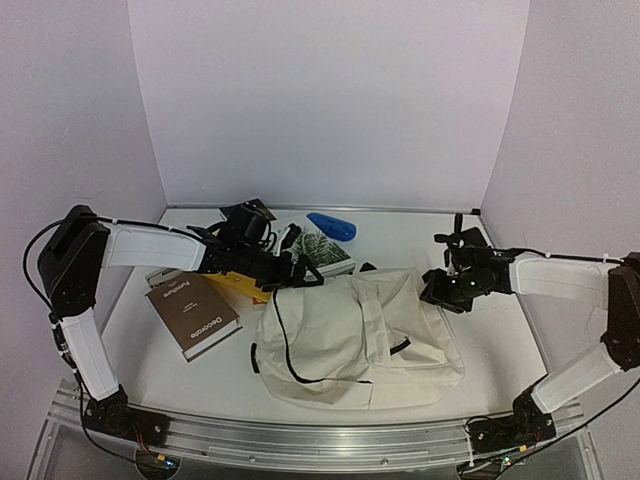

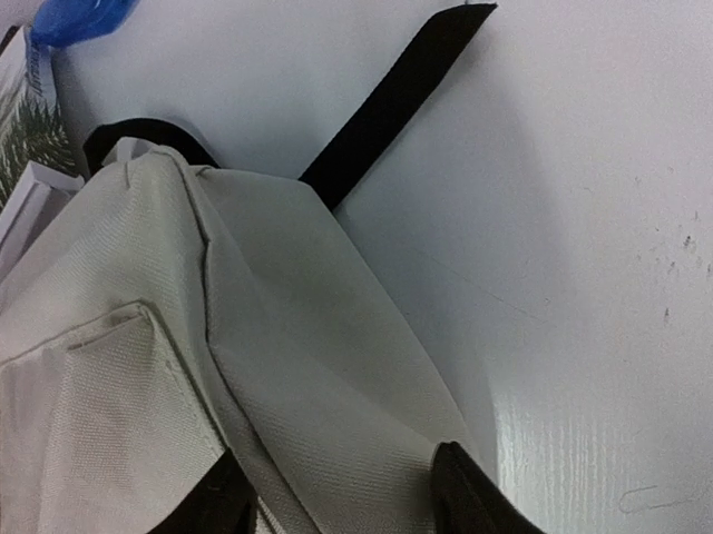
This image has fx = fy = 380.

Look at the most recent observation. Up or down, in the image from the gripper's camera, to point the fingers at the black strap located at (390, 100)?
up
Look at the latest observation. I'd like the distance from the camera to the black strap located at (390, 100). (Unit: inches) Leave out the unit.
6.5
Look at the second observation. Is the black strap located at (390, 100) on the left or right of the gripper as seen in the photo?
right
